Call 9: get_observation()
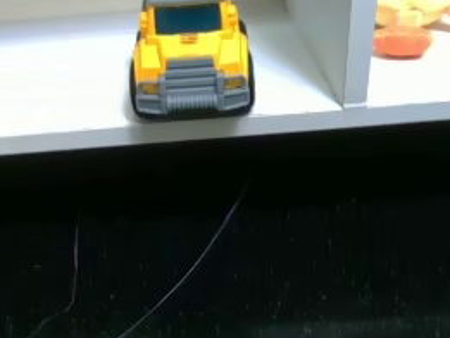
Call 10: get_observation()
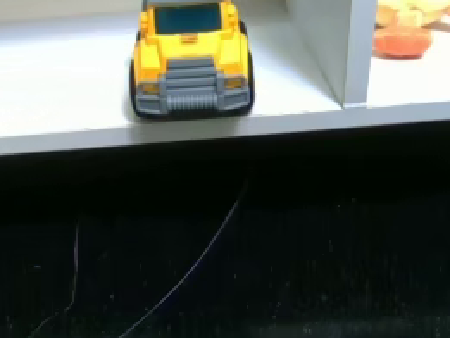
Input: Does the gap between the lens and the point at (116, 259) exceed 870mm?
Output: No.
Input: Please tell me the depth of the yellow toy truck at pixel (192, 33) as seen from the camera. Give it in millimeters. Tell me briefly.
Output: Roughly 297mm.
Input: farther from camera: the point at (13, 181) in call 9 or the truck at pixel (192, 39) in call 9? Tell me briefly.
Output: The point at (13, 181) in call 9, I'd say.
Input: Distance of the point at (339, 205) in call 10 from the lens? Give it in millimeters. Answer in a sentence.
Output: Its depth is about 400mm.
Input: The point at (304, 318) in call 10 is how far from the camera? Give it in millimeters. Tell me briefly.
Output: 310mm from the camera.
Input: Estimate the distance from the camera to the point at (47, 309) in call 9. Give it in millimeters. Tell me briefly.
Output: Close to 316mm.
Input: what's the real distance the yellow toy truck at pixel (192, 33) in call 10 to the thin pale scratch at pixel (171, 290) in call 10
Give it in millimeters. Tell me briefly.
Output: Best guess: 148mm.
